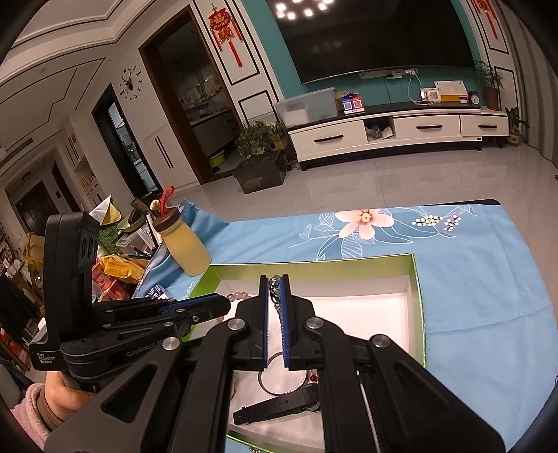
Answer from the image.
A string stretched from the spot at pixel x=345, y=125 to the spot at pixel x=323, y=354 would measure 166 centimeters.
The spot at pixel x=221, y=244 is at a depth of 48 centimeters.
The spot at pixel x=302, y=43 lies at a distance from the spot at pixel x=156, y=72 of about 181 centimeters.
